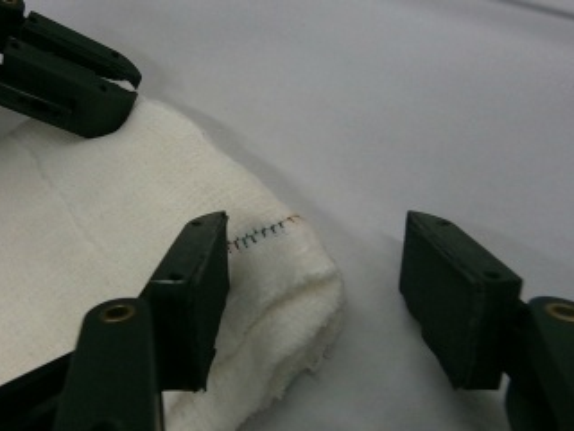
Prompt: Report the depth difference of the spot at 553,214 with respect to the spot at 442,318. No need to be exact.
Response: Taking the spot at 442,318 as the reference, the spot at 553,214 is farther away by 3 cm.

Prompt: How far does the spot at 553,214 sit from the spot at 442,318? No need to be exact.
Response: Measured point to point, the spot at 442,318 and the spot at 553,214 are 6 cm apart.

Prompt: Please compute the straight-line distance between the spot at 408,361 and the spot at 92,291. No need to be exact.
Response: A string stretched from the spot at 408,361 to the spot at 92,291 would measure 8 cm.

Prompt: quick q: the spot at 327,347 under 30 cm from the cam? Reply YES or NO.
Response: YES

